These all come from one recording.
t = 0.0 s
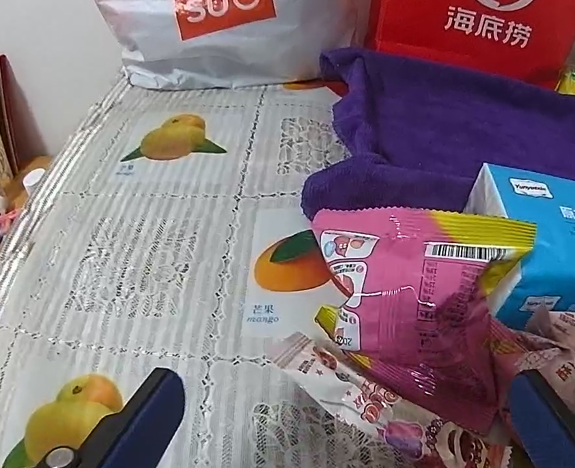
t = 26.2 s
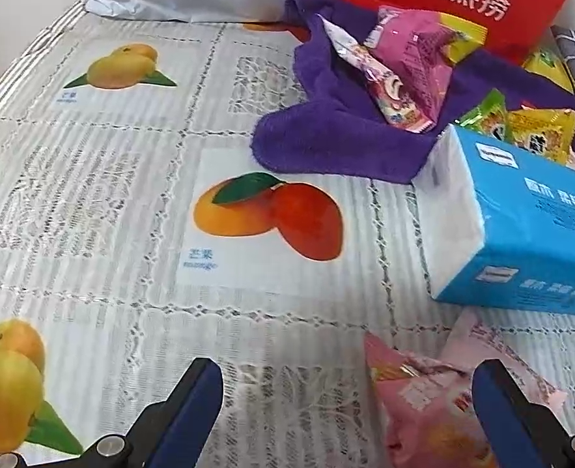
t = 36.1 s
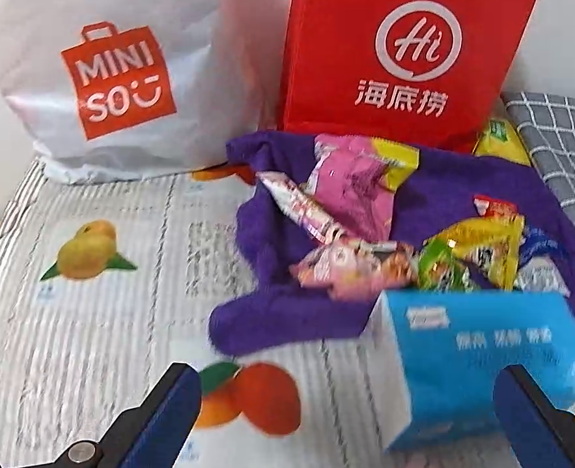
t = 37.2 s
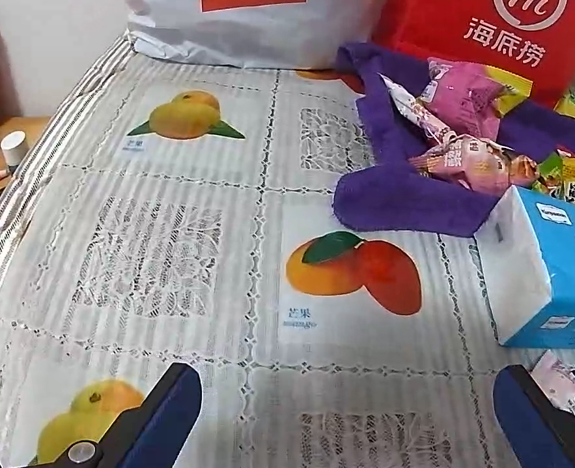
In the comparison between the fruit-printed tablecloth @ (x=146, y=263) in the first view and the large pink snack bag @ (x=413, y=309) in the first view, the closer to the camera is the large pink snack bag.
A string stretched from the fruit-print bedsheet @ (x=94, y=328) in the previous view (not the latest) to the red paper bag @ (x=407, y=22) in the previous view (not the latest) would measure 36 centimetres.
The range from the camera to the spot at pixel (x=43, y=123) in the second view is 23 centimetres.
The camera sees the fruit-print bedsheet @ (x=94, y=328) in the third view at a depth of 26 centimetres.
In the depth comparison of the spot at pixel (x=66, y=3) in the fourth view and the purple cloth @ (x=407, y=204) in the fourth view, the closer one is the purple cloth @ (x=407, y=204) in the fourth view.
